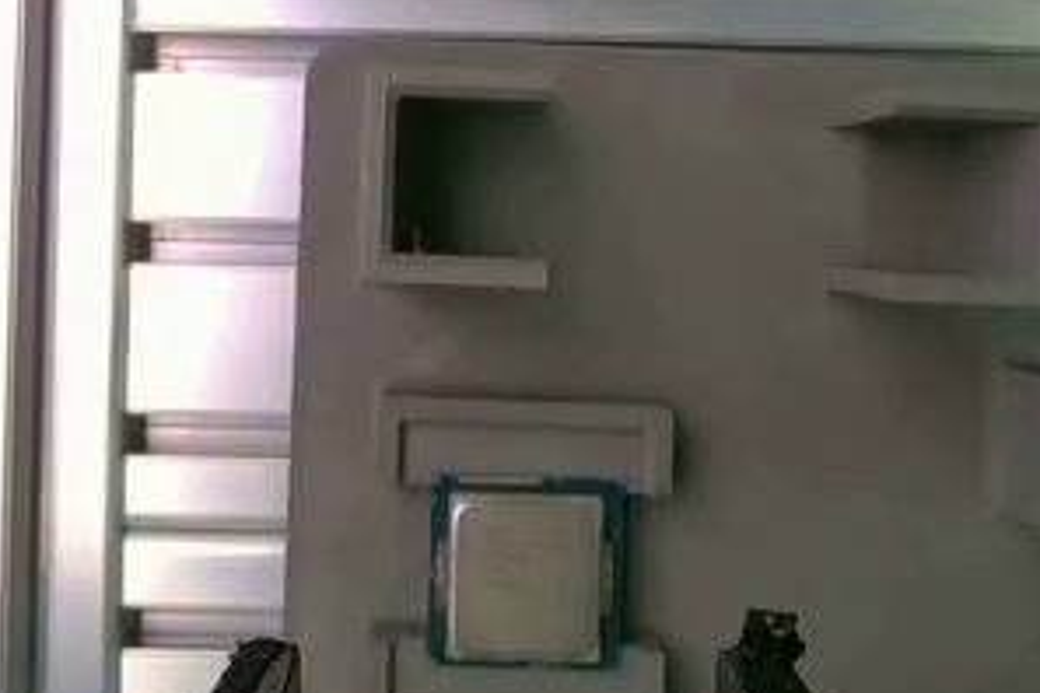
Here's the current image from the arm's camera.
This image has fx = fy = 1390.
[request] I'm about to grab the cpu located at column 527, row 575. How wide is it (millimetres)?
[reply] Close to 38 millimetres.
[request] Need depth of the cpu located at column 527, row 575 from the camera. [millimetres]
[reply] 267 millimetres or so.
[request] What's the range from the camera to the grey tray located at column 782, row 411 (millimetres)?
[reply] The camera is 283 millimetres from the grey tray located at column 782, row 411.
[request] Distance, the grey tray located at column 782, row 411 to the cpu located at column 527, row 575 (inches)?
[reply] My estimate is 2.5 inches.
